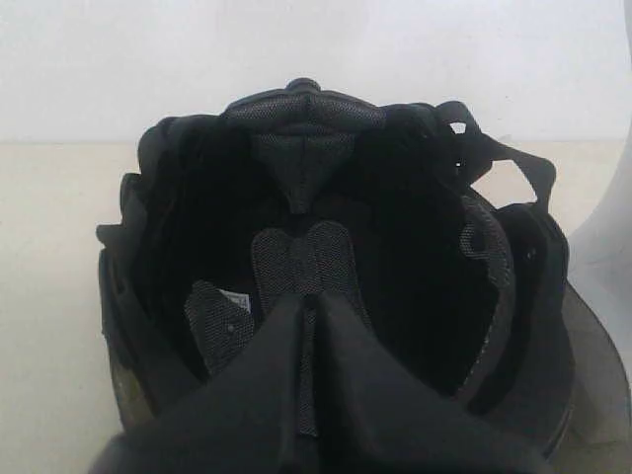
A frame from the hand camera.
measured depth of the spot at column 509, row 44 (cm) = 65.0
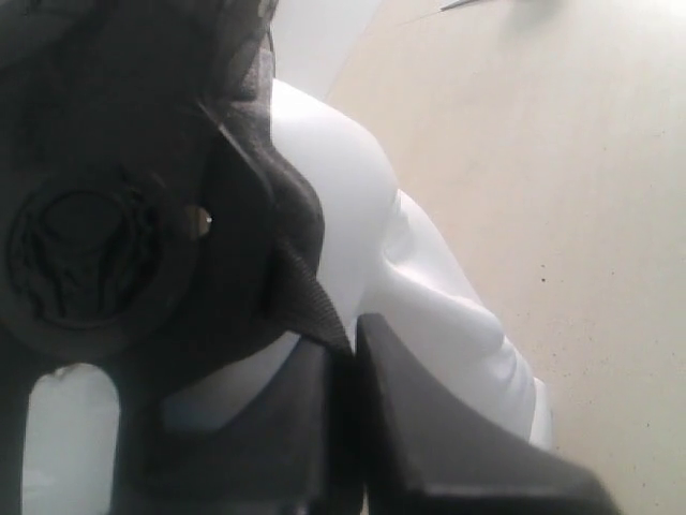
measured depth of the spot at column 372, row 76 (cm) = 85.6
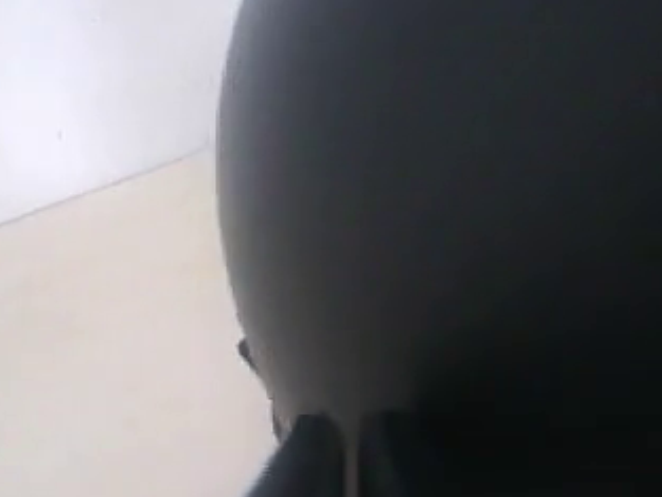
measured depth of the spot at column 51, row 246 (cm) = 60.2
